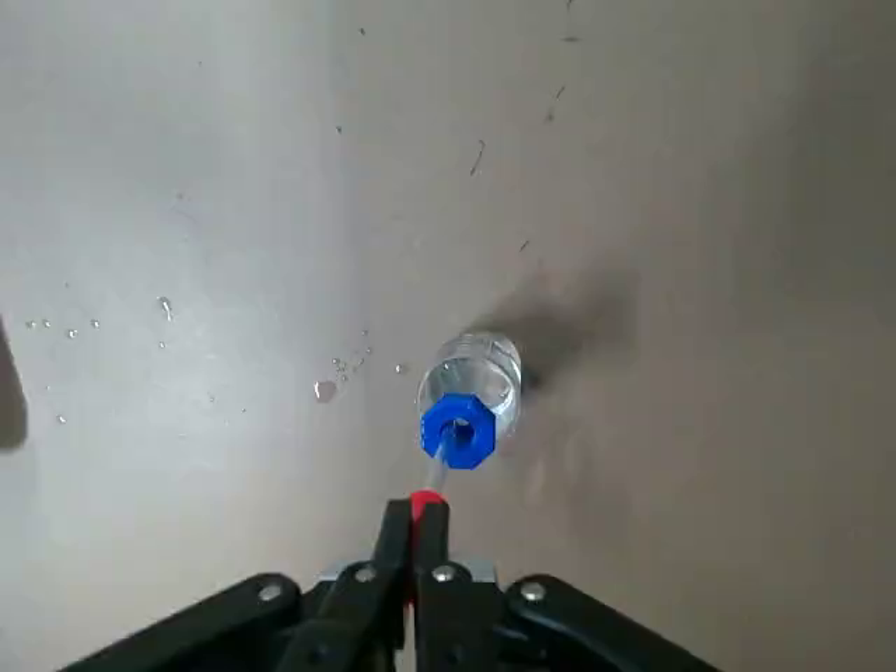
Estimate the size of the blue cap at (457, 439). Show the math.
True size ≈ 3.4 cm
Edges: (457, 394), (457, 468)
Size in pixels = 468 - 394 = 74 px
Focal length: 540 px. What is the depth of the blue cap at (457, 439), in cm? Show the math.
Distance from the camera = focal length × true size / size in pixels = 540 × 3.4 / 74 = 24.8 cm
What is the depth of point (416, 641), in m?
0.087
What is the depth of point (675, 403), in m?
0.341
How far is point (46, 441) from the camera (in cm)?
41.1
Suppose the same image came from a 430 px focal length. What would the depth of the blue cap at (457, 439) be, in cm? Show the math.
Distance from the camera = focal length × true size / size in pixels = 430 × 3.4 / 74 = 19.8 cm
